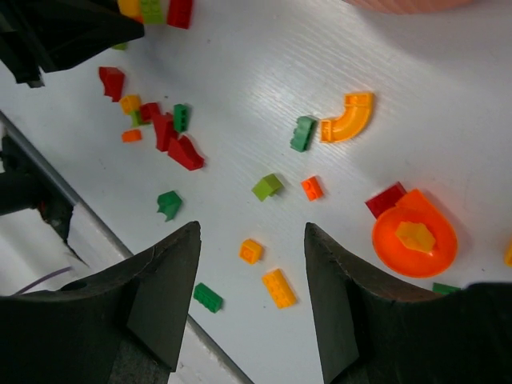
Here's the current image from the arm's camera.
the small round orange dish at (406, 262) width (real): 4.6 cm
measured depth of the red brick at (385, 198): 20.0 cm
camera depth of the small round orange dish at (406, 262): 19.5 cm
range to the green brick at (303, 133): 22.2 cm
